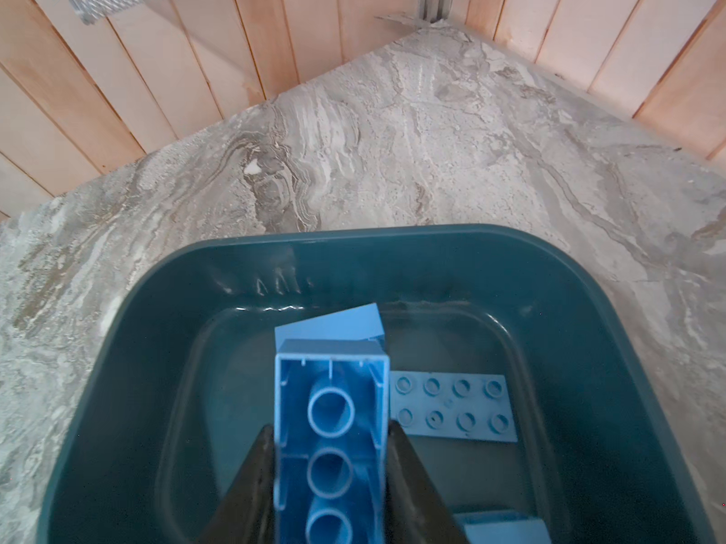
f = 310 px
Looking at this photo, what's the depth of the spot at column 26, row 59? Roughly is fine. 11 inches
Distance of the spot at column 33, row 239 relative to the spot at column 614, row 368? Roughly is fine. 18 inches
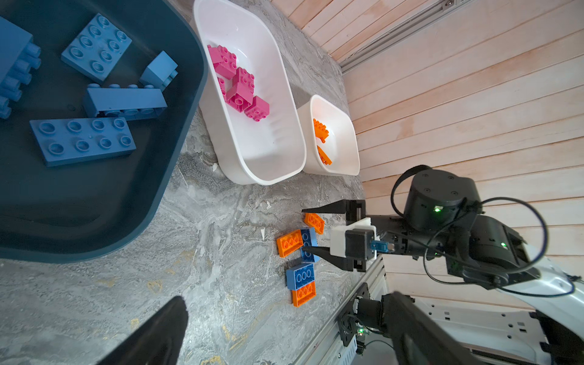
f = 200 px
Looking at this photo, what's the depth of the spot at column 138, row 294? Roughly is fine. 8 inches
Distance of the spot at column 479, row 331 relative to the spot at column 58, row 307? Roughly is fine. 24 inches
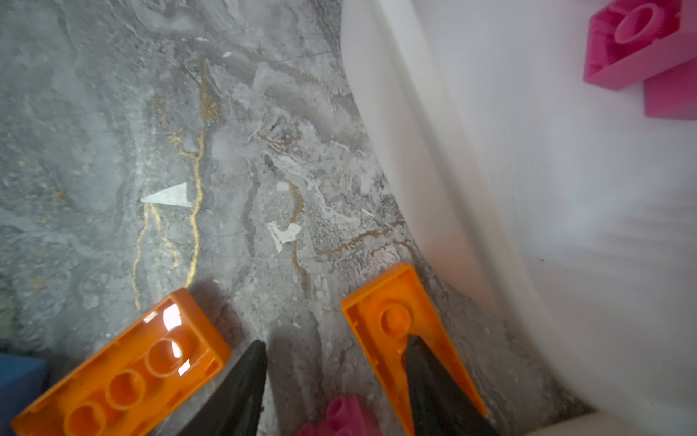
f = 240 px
Looking at this photo, what's the depth of the spot at column 102, row 249? Roughly is fine. 4 inches
Distance of the spot at column 102, row 249 relative to the spot at column 314, row 405? Roughly is fine. 4 inches
